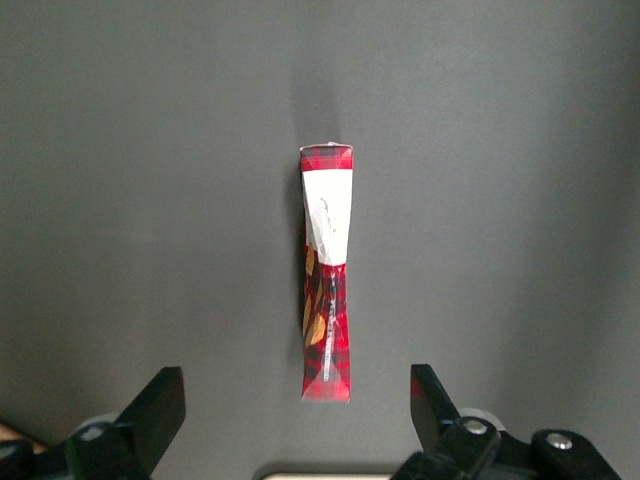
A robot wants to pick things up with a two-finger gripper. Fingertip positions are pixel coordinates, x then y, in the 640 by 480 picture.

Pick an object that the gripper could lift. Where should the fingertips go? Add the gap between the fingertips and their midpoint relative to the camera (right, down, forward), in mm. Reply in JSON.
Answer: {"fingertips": [[302, 273], [356, 273]], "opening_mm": 46, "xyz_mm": [5, 24, 331]}

